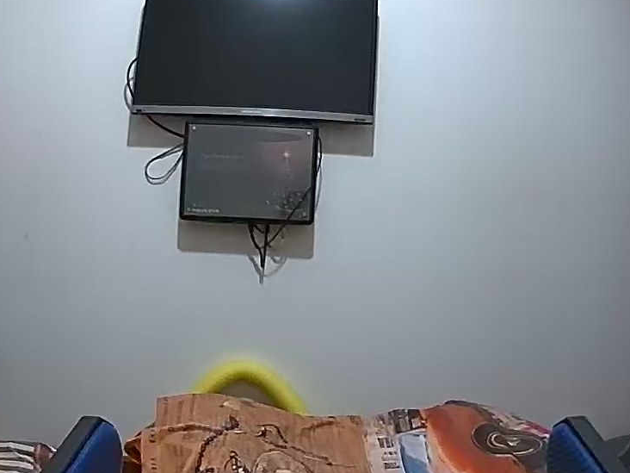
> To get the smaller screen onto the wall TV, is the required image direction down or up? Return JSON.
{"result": "up"}
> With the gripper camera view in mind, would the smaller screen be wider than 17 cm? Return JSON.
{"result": true}
